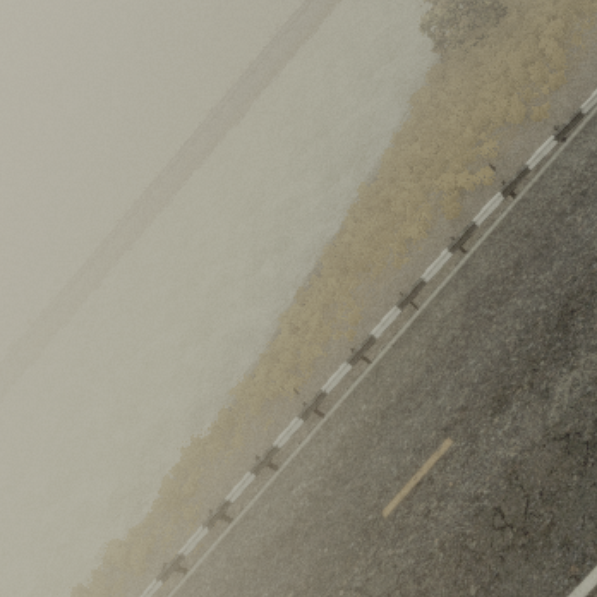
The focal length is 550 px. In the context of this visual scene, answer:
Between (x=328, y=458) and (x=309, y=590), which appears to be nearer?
(x=309, y=590)

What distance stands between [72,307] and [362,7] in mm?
30373

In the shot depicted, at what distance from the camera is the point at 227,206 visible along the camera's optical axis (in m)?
32.3

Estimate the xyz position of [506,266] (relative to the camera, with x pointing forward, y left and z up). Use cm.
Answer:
(1341, -518, 83)

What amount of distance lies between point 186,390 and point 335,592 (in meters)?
13.0

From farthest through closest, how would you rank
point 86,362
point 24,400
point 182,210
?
point 24,400 → point 182,210 → point 86,362

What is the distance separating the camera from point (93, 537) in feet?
76.1

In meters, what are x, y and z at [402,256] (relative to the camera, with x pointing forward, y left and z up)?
(17.02, -3.26, 1.38)

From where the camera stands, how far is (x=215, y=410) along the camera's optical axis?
2103 centimetres

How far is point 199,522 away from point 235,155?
2489 centimetres

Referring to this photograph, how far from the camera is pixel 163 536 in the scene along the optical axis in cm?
1873

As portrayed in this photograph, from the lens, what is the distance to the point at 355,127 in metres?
25.1

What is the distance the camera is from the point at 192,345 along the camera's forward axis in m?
25.8

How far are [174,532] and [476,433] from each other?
1110cm

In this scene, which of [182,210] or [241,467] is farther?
[182,210]

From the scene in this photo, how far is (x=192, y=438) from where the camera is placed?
1979 cm

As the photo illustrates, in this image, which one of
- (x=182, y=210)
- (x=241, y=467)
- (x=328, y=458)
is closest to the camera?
(x=328, y=458)

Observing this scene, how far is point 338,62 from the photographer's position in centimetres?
3141

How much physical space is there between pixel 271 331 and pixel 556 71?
43.0 feet

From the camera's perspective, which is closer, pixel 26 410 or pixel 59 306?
pixel 26 410

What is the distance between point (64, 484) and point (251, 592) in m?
17.4

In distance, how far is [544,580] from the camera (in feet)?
31.5
